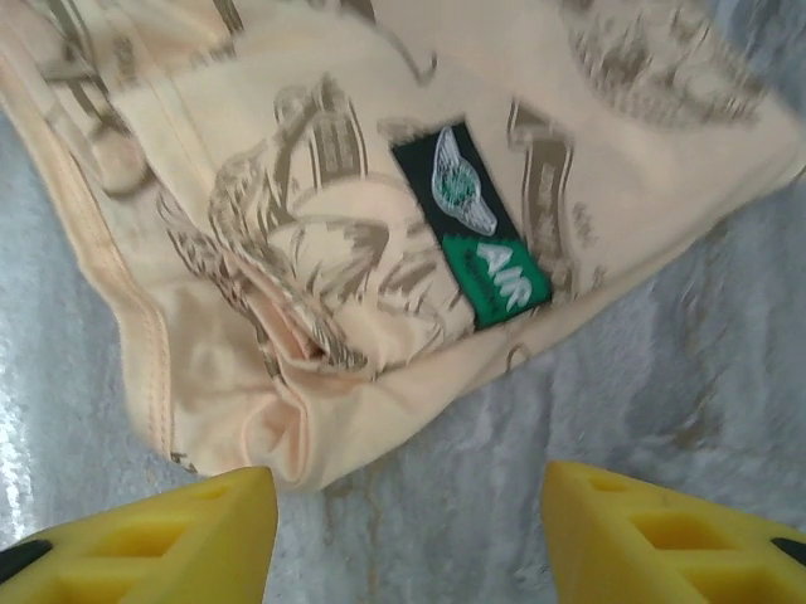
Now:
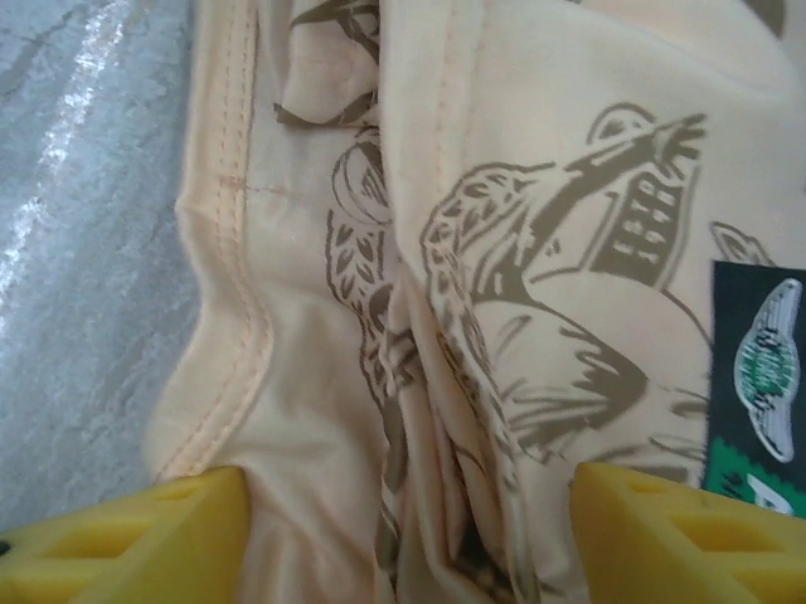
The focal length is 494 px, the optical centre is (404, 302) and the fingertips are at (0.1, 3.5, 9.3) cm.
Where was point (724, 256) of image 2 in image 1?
[394, 136]
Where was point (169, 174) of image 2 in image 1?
[68, 258]
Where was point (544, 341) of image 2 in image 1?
[318, 236]
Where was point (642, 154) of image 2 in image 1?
[311, 108]
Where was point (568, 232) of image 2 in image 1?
[297, 171]
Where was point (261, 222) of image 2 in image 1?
[133, 255]
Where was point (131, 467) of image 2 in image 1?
[134, 419]
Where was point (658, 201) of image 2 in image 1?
[336, 129]
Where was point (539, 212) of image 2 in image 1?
[273, 169]
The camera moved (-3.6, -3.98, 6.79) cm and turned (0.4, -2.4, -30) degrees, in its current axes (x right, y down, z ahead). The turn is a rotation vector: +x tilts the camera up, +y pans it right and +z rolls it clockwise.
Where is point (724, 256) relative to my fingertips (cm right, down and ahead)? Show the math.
Same point in image 1: (394, 136)
Lens distortion: small
Without the rotation = (394, 136) rotated by (-0.4, 2.4, 30) degrees = (497, 162)
Parallax in x = 497 - 724 = -227 px
Pixels from centre = 497 - 404 = 93 px
Depth = (focal length * move right - pixels from centre * move ahead) / parallax = (494 * (-3.6) - 93 * 6.79) / (-227) = (-1778.4 - 631.47) / (-227) = -2409.87 / (-227) = 10.6 cm
Right of the camera = (x - centre x) * depth / focal length = (724 - 404) * 10.6 / 494 = 6.9 cm
Down from the camera = (y - centre y) * depth / focal length = (256 - 302) * 10.6 / 494 = -1.0 cm
Offset = (right, down, depth) - fingertips = (6.9, -1.0, 10.6) - (0.1, 3.5, 9.3) = (6.8, -4.5, 1.3) cm
Between the fingers? no
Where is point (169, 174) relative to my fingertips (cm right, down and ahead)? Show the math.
Same point in image 1: (68, 258)
Lens distortion: small
Without the rotation = (68, 258) rotated by (-0.4, 2.4, 30) degrees = (161, 110)
Parallax in y = 110 - 174 = -64 px
Pixels from centre = 110 - 302 = -192 px
Depth = (focal length * move down - pixels from centre * move ahead) / parallax = (494 * (-3.98) - (-192) * 6.79) / (-64) = (-1966.12 - (-1303.68)) / (-64) = -662.44 / (-64) = 10.4 cm
Right of the camera = (x - centre x) * depth / focal length = (169 - 404) * 10.4 / 494 = -4.9 cm
Down from the camera = (y - centre y) * depth / focal length = (174 - 302) * 10.4 / 494 = -2.7 cm
Offset = (right, down, depth) - fingertips = (-4.9, -2.7, 10.4) - (0.1, 3.5, 9.3) = (-5.0, -6.2, 1.1) cm
Between the fingers? no
